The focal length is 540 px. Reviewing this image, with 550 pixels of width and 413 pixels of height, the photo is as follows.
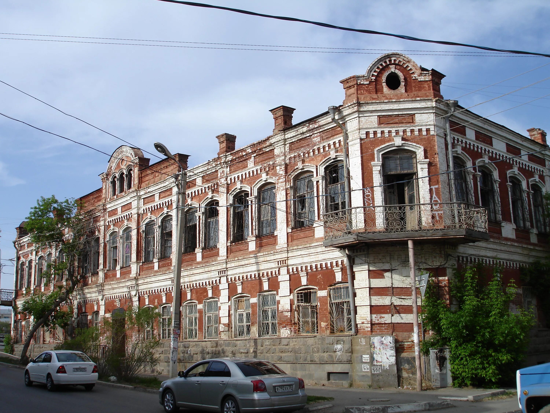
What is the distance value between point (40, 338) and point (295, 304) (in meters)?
23.5

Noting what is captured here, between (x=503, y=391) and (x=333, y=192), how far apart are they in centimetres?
793

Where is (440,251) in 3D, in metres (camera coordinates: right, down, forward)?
(4.97, 1.36, 16.30)

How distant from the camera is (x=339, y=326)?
1736cm

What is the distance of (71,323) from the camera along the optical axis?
31.8 metres

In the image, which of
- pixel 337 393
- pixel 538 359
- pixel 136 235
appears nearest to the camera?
pixel 337 393

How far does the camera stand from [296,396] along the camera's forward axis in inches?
442

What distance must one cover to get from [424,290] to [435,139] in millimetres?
4941

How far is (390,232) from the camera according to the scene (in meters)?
16.0

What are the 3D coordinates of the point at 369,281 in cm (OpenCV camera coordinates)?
(285, 227, 1639)

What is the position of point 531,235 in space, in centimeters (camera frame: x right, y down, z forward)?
(971, 109, 2048)

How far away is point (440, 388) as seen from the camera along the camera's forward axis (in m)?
15.0

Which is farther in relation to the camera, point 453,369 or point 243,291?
point 243,291

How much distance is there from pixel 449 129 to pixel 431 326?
6.43m

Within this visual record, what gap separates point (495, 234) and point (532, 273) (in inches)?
94.4

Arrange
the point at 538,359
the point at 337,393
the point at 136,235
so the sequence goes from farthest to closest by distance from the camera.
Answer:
the point at 136,235, the point at 538,359, the point at 337,393

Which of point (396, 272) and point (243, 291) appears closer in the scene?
point (396, 272)

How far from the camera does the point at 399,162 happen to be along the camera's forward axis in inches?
681

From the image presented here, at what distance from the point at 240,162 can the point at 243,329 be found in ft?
21.9

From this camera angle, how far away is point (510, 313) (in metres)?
16.2

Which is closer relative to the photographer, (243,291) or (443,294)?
(443,294)

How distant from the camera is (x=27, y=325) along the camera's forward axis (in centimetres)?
3822

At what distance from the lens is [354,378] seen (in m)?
16.2
